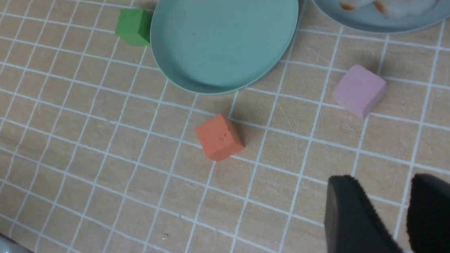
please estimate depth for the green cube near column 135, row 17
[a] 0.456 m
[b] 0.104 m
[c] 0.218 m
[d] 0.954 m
[a]
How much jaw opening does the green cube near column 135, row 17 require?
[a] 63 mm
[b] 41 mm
[b]
